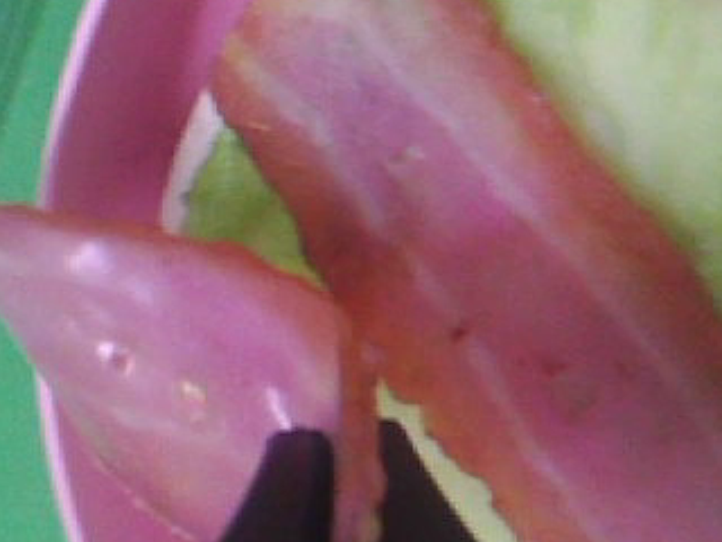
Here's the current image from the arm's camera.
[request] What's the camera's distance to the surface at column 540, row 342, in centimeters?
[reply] 15 cm.
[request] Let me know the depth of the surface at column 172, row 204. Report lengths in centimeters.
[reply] 18 cm.
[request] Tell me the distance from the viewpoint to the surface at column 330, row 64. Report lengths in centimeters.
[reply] 16 cm.
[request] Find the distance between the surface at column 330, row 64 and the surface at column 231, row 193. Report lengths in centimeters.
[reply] 3 cm.
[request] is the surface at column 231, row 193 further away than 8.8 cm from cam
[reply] Yes.
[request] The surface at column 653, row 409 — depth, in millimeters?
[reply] 144 mm.
